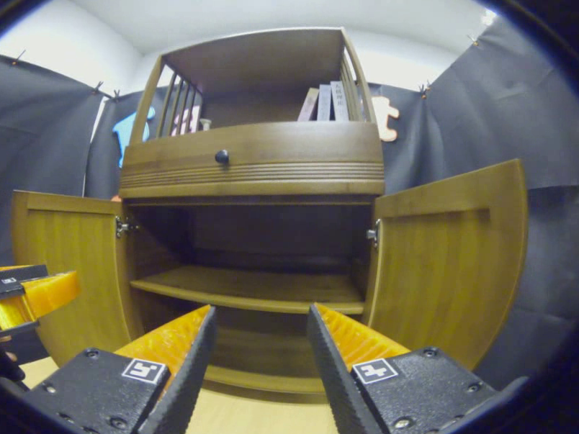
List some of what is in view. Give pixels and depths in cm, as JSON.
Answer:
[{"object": "inner shelf", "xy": [249, 291], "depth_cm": 46.6}, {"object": "brown wooden shoe cabinet", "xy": [253, 163], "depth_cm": 38.6}]

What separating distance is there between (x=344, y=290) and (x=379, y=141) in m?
0.35

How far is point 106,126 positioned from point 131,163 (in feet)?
3.14

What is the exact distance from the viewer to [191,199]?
0.40 m

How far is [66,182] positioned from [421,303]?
1.36 m

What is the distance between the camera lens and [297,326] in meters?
0.73

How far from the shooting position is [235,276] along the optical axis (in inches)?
22.55

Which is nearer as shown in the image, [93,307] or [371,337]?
[371,337]

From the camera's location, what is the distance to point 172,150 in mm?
409

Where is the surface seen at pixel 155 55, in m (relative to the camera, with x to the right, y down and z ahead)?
(-1.169, -1.737, 1.355)

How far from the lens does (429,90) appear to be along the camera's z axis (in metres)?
1.00

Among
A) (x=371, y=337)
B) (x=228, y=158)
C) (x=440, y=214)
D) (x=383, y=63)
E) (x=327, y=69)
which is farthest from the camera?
(x=383, y=63)

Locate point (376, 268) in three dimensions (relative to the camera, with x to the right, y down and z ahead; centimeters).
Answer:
(14.7, 9.5, 35.7)

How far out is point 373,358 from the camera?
0.251ft

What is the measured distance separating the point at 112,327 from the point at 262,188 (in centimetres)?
50.3

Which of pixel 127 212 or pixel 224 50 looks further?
pixel 224 50

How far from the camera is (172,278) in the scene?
50.2cm

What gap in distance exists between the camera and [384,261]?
13.29 inches
